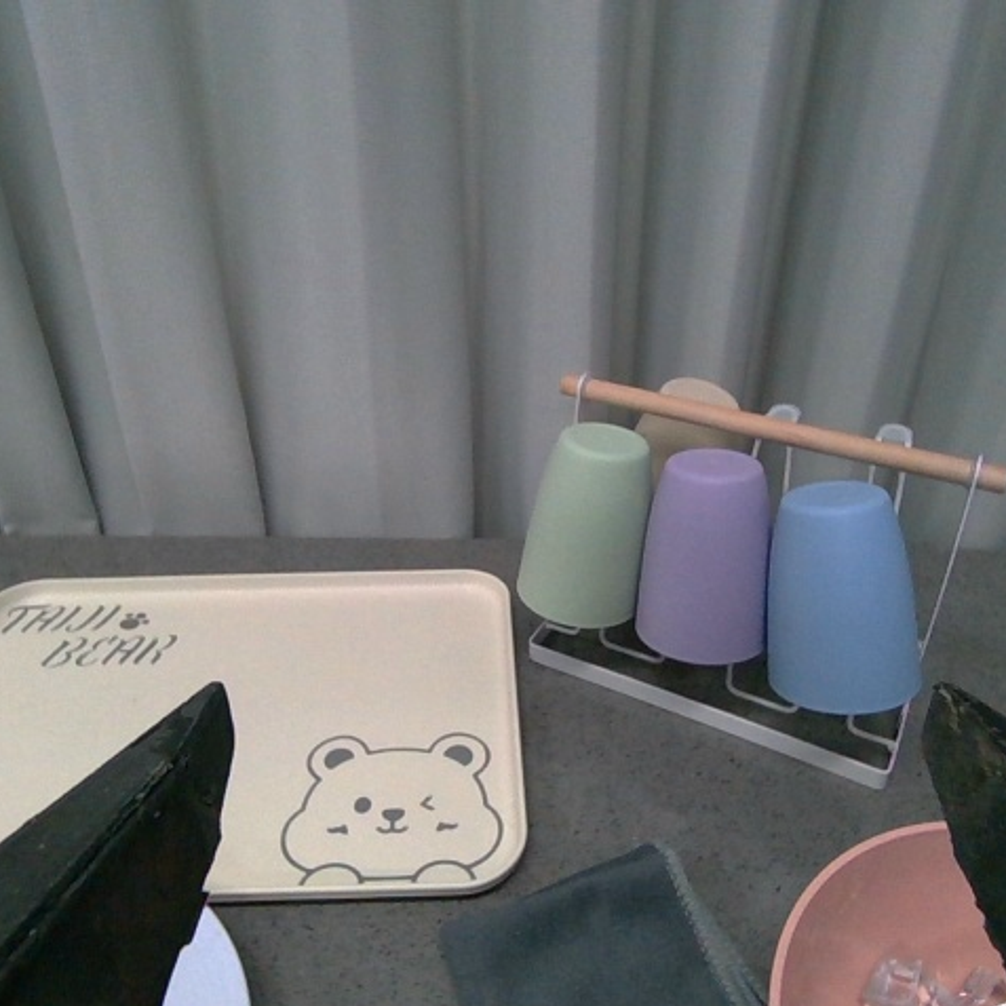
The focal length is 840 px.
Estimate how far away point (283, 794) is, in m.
0.467
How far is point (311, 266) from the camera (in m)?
0.589
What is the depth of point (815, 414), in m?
0.663
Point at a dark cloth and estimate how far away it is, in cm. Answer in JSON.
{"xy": [597, 937], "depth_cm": 37.4}
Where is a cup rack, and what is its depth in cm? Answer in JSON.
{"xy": [720, 711], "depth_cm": 50.2}
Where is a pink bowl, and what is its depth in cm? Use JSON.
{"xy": [882, 929], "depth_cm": 32.7}
